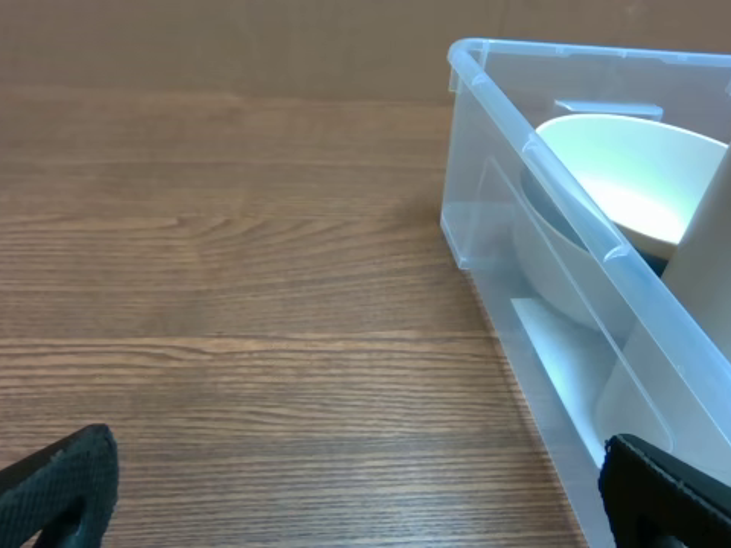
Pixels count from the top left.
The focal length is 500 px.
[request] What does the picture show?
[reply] A clear plastic bin holding white round items sits on a brown wood-grain surface, with two dark gripper fingers at the lower corners.
[request] how far the surface at <341, 297> from the surface at <483, 417>
In metres, please. A rough figure will do. Use a full sentence.
[reply] A string stretched from the surface at <341, 297> to the surface at <483, 417> would measure 0.12m.
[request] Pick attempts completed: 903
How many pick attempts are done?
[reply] 903 pick attempts
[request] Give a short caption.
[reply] Clear plastic bin on a wooden surface
[request] What's the distance from my viewpoint to the bowl at pixel <635, 175> in metres? A rough figure will do. Use a full sentence.
[reply] Relative to the camera, the bowl at pixel <635, 175> sits at a depth of 0.37m.
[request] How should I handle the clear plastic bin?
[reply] Grip it by the rim and keep it level so the things inside don't tip over.
